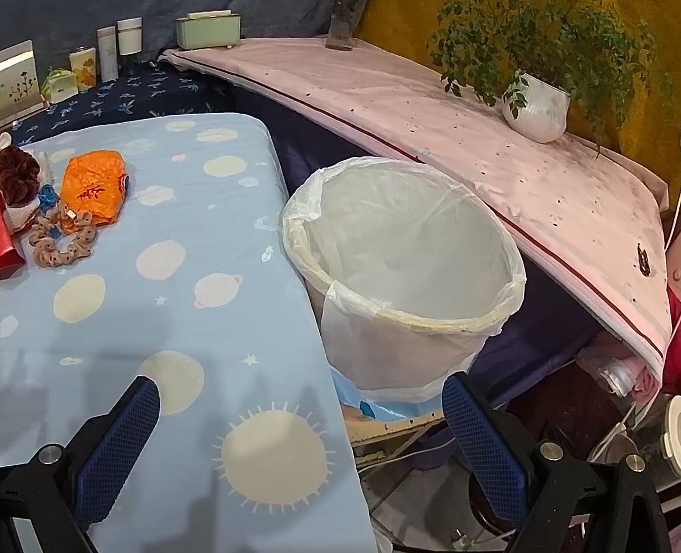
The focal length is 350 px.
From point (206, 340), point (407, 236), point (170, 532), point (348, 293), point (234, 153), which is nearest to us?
point (170, 532)

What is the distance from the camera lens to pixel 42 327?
200 mm

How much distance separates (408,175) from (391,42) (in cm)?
98.5

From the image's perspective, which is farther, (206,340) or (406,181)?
(406,181)

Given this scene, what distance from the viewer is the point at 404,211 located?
1.479 feet

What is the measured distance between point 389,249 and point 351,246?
0.180 ft

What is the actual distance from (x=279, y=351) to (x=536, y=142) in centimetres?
71.3

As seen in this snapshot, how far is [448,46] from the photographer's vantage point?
0.60 m

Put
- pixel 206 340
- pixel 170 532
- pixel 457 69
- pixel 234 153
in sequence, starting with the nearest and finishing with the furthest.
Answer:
1. pixel 170 532
2. pixel 206 340
3. pixel 234 153
4. pixel 457 69

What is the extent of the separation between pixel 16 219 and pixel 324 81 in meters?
0.61

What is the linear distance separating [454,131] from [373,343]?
437 millimetres

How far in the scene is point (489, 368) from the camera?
2.166ft

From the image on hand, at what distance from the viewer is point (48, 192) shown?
0.28 metres

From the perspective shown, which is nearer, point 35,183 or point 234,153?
point 35,183

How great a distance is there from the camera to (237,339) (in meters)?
0.23

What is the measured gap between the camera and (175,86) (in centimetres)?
74.7

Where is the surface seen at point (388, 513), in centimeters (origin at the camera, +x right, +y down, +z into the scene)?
(14.4, 62.2, 76.4)

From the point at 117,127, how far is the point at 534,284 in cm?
74.7

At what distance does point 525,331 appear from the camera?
1.876ft

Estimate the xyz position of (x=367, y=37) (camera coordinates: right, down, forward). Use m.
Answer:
(0.130, -0.915, 1.110)

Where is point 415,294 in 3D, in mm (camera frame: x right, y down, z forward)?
(109, 26, 503)

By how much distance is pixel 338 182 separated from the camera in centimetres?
39.4

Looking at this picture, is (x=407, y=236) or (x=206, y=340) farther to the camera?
(x=407, y=236)
